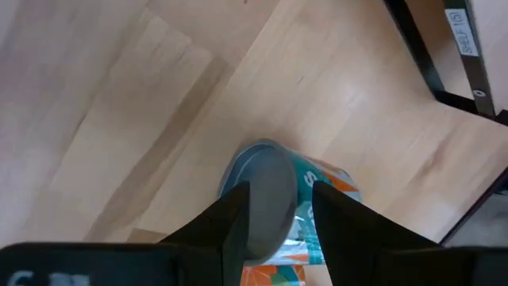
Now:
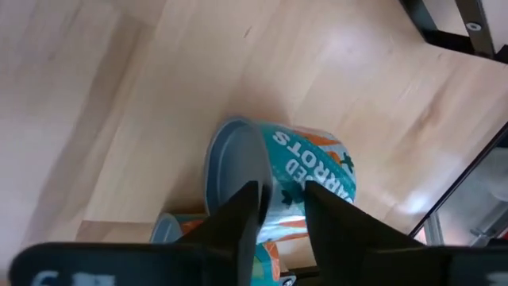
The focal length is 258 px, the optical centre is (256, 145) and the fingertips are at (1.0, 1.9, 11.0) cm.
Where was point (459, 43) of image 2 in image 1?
[465, 104]
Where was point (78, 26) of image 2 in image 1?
[179, 65]
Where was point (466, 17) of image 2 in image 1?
[473, 84]
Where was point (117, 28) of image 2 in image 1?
[207, 68]
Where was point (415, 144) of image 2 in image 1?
[419, 189]
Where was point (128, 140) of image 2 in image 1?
[188, 164]
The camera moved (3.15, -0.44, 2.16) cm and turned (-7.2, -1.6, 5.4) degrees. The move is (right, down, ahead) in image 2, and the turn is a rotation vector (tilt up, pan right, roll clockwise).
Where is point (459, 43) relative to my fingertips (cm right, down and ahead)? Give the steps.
Same point in image 1: (465, 104)
Lens distortion: small
With the camera's turn undone = (465, 104) rotated by (7.2, 1.6, -5.4) degrees = (478, 47)
Parallax in x = 478 - 459 = 19 px
Pixels from centre = 478 - 256 = 222 px
Depth = (focal length * move right - pixels from centre * move ahead) / parallax = (258 * 3.15 - 222 * 2.16) / 19 = (812.7 - 479.52) / 19 = 333.18 / 19 = 17.5 cm
Right of the camera ~ 14.0 cm
Down from the camera ~ -7.0 cm
From the fingertips = (right, down, depth) - fingertips = (14.0, -7.0, 17.5) - (1.0, 1.9, 11.0) = (13.0, -8.9, 6.5) cm
Between the fingers? no
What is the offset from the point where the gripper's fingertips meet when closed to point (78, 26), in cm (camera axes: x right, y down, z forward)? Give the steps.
Same point in image 1: (179, 65)
Lens distortion: small
With the camera's turn undone = (179, 65) rotated by (7.2, 1.6, -5.4) degrees = (174, 36)
Parallax in x = 174 - 78 = 96 px
Pixels from centre = 174 - 256 = -82 px
Depth = (focal length * move right - pixels from centre * move ahead) / parallax = (258 * 3.15 - (-82) * 2.16) / 96 = (812.7 - (-177.12)) / 96 = 989.82 / 96 = 10.3 cm
Right of the camera = (x - centre x) * depth / focal length = (78 - 256) * 10.3 / 258 = -7.1 cm
Down from the camera = (y - centre y) * depth / focal length = (26 - 145) * 10.3 / 258 = -4.8 cm
From the fingertips = (right, down, depth) - fingertips = (-7.1, -4.8, 10.3) - (1.0, 1.9, 11.0) = (-8.1, -6.7, -0.7) cm
Between the fingers? no
